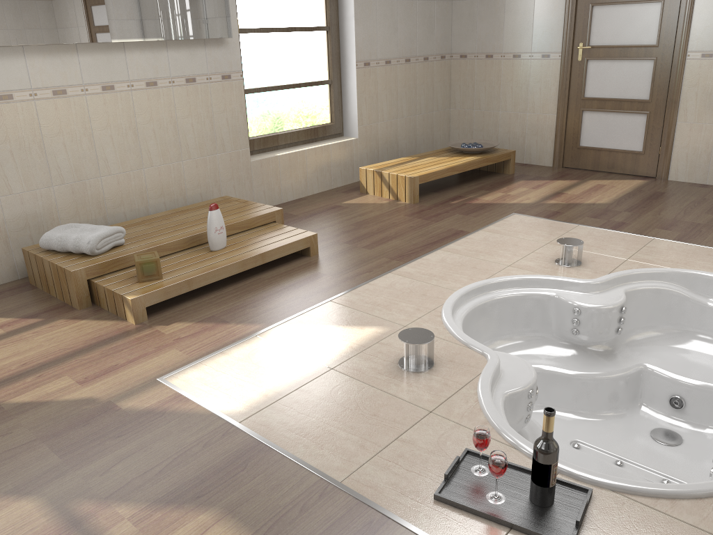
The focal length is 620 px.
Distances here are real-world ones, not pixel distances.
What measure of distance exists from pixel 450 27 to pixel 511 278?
3923 millimetres

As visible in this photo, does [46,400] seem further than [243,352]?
No

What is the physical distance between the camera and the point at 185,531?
68.9 inches

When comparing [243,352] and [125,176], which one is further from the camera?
[125,176]

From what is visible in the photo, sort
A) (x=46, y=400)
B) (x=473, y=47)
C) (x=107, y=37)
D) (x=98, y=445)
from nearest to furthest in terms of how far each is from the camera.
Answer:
(x=98, y=445) → (x=46, y=400) → (x=107, y=37) → (x=473, y=47)

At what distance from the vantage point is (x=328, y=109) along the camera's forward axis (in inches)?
220

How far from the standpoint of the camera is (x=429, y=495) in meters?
1.85

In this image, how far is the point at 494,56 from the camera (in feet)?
20.3

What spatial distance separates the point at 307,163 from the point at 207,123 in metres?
1.06

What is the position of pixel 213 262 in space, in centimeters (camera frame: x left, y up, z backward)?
(79, 3, -343)

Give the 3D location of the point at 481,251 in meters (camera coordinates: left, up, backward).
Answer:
(-0.78, 0.10, -3.86)

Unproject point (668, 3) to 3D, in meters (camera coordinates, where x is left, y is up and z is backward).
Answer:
(-2.55, 2.16, -5.05)

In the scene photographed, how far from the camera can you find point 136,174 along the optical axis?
4103 mm

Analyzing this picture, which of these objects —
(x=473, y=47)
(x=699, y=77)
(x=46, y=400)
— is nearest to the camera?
(x=46, y=400)

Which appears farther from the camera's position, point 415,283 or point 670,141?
point 670,141

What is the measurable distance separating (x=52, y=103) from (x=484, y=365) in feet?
9.45

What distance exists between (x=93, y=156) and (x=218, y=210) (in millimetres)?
964

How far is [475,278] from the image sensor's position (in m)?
3.45

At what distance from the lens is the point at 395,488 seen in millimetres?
1885

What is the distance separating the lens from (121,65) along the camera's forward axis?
12.7ft

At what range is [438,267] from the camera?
3620 mm

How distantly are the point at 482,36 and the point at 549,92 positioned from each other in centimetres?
91

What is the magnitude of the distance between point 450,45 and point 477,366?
4.77m
